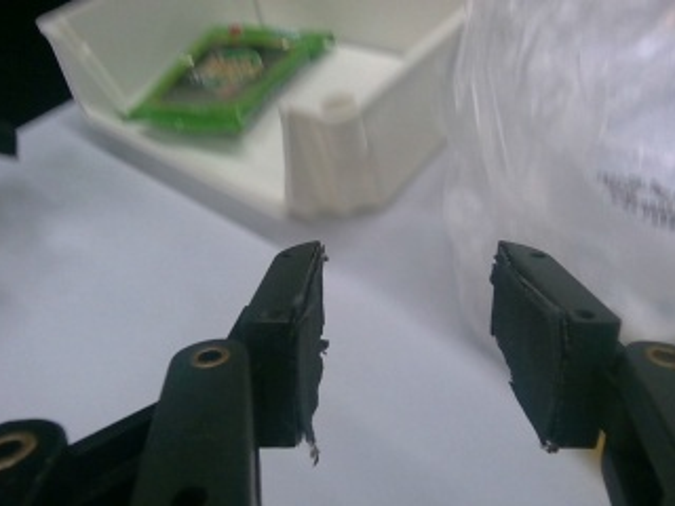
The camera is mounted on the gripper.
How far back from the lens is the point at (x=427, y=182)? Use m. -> 0.275 m.
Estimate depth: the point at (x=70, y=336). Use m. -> 0.256 m.
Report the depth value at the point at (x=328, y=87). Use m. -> 0.363 m.
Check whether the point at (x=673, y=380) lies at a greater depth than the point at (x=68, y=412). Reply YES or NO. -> NO.
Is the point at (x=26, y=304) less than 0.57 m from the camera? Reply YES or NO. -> YES.
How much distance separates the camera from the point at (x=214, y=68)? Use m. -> 0.380 m.
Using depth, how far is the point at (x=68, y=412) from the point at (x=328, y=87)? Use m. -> 0.275 m.
